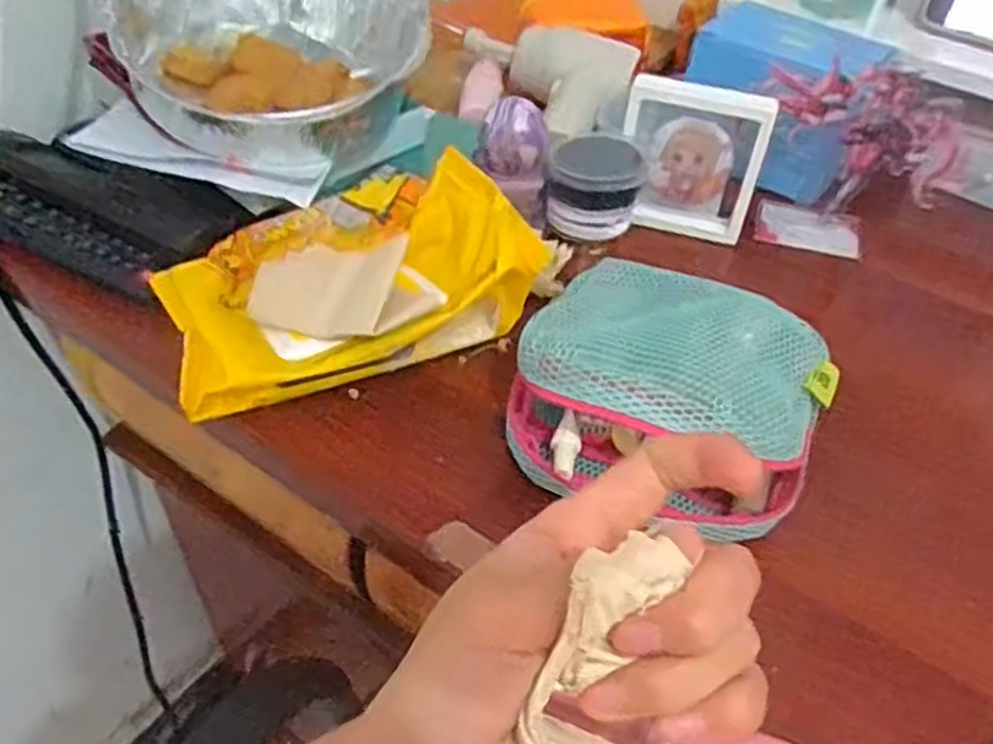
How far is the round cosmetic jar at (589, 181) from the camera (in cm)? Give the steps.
Opposite edges: (595, 132), (595, 244)
True span ≈ 7.1 cm
Apparent span = 244 − 132 = 112 px
Focal length ≈ 820 px
Distance from the camera = focal length × true span ÷ apparent span = 820 × 7.1 ÷ 112 = 52.0 cm
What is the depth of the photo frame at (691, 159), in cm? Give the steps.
Opposite edges: (708, 85), (678, 235)
True span ≈ 9.8 cm
Apparent span = √((708 − 678)² + (235 − 85)²) = 153 px
Distance from the camera = focal length × true span ÷ apparent span = 820 × 9.8 ÷ 153 = 52.5 cm
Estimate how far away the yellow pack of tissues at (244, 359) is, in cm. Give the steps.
Opposite edges: (177, 392), (546, 243)
True span ≈ 22.0 cm
Apparent span = √((546 − 177)² + (392 − 243)²) = 398 px
Distance from the camera = focal length × true span ÷ apparent span = 820 × 22.0 ÷ 398 = 45.3 cm
